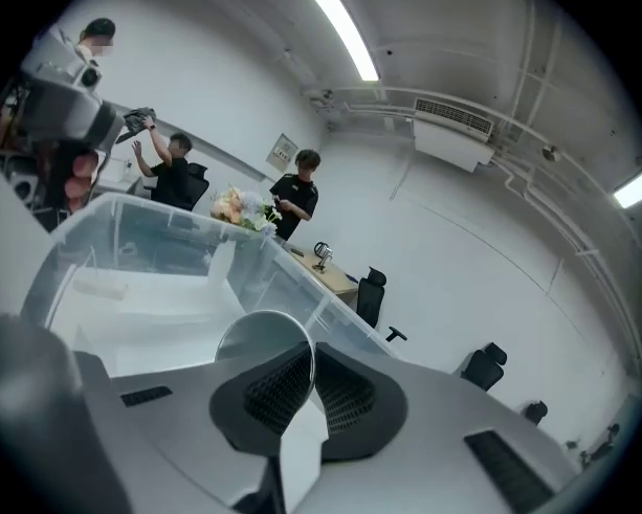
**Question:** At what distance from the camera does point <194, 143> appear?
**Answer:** Point <194, 143> sits about 139.1 centimetres away.

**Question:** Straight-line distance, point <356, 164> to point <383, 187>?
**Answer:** Estimated: 65.5 centimetres.

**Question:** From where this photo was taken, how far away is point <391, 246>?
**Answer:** Close to 207.0 centimetres.

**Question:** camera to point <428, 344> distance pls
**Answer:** Around 165.7 centimetres.

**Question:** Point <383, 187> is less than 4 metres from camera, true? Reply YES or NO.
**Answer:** YES

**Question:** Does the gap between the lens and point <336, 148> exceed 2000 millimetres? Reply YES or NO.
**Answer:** YES

